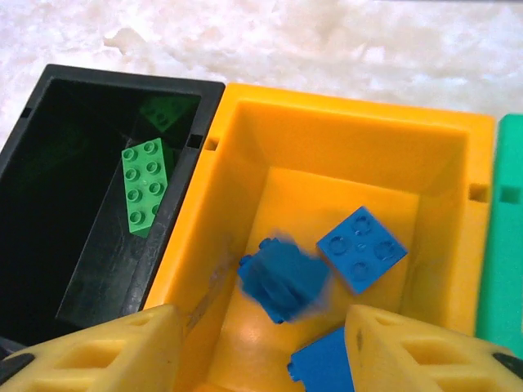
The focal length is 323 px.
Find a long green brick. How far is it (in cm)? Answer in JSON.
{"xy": [145, 186], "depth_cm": 21.9}
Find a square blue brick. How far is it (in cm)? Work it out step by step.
Position in the image: (361, 249)
Edges: (342, 223), (383, 275)
Size in the image = √((383 - 342)² + (275 - 223)²) = 66 px
Actual size ≈ 3.1 cm
Depth = focal length · actual size / size in the image = 323 · 3.1 / 66 = 15.2 cm
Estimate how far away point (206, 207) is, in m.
0.148
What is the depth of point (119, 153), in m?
0.252
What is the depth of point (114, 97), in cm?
19.2
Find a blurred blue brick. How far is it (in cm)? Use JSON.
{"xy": [283, 278], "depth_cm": 16.4}
